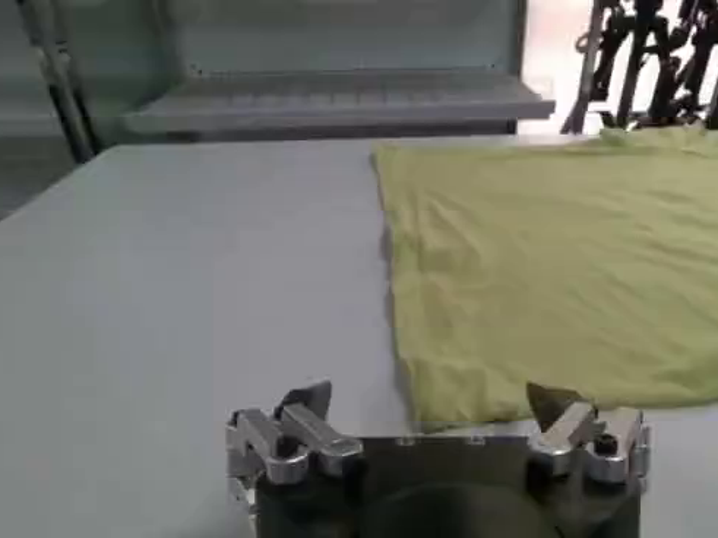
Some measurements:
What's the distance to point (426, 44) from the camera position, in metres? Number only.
1.273

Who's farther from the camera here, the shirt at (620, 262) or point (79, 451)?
shirt at (620, 262)

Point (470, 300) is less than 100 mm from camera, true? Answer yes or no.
no

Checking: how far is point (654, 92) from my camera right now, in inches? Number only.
39.7

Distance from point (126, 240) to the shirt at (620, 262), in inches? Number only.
15.1

